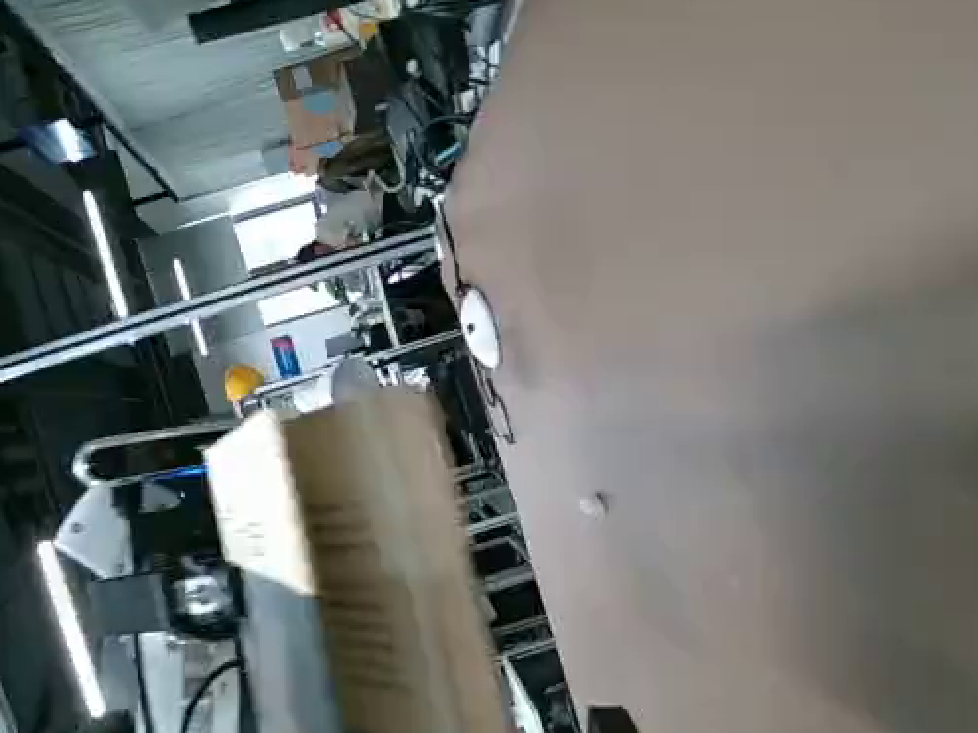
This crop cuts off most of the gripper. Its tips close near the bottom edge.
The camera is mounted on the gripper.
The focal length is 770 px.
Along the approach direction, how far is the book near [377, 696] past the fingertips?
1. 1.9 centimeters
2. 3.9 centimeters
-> 2.
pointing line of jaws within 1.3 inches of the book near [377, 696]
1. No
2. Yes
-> 2.
